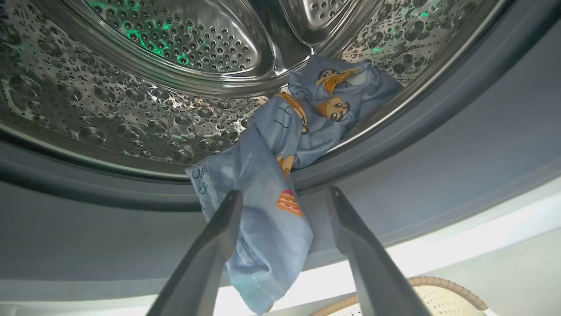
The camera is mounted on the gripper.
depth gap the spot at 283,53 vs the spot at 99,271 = 11 inches
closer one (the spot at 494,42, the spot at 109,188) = the spot at 494,42
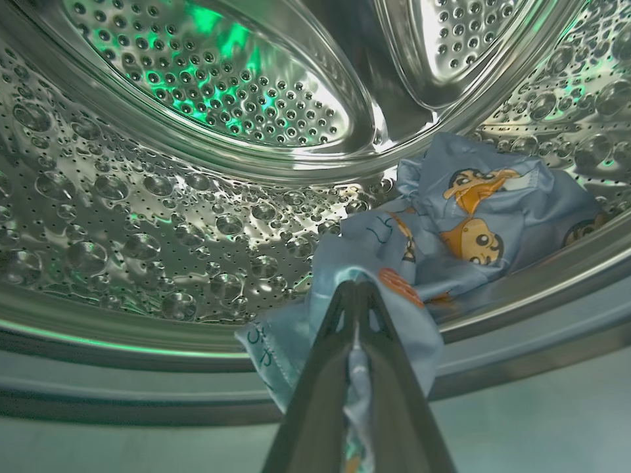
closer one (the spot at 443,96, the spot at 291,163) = the spot at 443,96
